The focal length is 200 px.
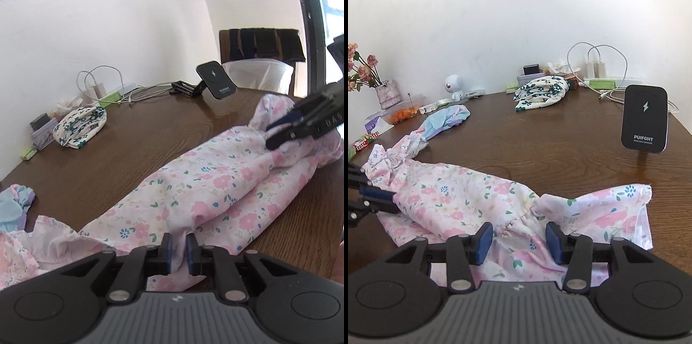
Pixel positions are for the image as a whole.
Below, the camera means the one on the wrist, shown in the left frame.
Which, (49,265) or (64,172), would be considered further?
(64,172)

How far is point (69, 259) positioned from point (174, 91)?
51.5 centimetres

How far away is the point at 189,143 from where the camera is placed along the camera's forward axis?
0.31 metres

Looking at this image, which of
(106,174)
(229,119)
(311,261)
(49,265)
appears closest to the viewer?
(311,261)

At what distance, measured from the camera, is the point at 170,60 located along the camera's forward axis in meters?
0.91

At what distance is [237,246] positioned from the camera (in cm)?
15.0

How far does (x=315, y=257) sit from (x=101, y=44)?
882mm

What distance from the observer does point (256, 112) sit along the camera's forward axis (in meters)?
0.28

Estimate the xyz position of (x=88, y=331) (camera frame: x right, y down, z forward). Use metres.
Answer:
(-0.023, 0.041, 0.035)

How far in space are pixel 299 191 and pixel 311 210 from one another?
27 millimetres

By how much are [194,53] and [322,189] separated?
1.10m

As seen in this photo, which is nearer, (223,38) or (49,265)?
(49,265)

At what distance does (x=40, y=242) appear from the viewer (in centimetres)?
18.2

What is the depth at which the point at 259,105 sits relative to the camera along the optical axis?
283mm

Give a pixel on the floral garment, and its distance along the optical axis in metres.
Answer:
[204,190], 0.169 metres

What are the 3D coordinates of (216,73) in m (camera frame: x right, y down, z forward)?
(0.093, -0.214, 0.380)

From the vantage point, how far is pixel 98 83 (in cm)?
68.3

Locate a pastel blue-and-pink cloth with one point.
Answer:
(6, 211)

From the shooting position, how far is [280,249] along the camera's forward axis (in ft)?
0.47

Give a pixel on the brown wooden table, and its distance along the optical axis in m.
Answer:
(115, 158), 0.335 m
